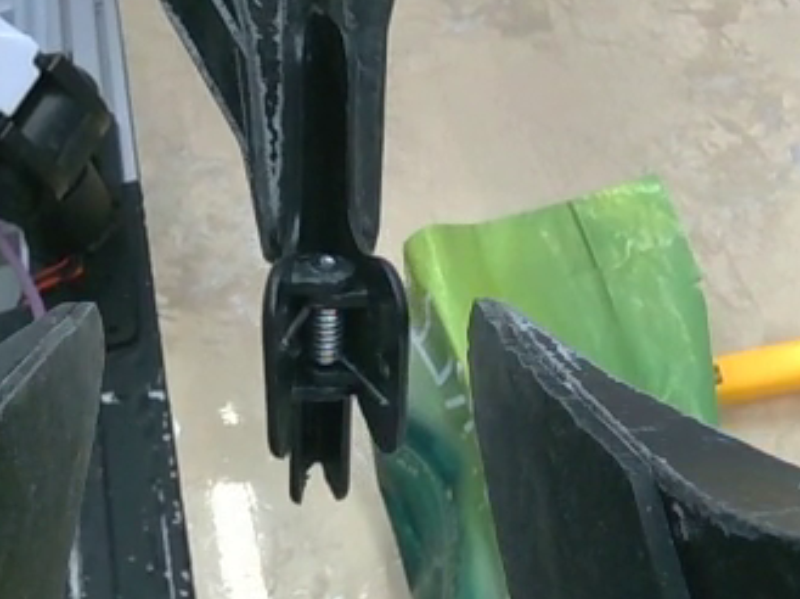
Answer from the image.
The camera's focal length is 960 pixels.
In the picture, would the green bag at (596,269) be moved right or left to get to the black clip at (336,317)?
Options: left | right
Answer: left
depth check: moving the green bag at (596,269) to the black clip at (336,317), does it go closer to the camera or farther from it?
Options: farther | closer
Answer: closer
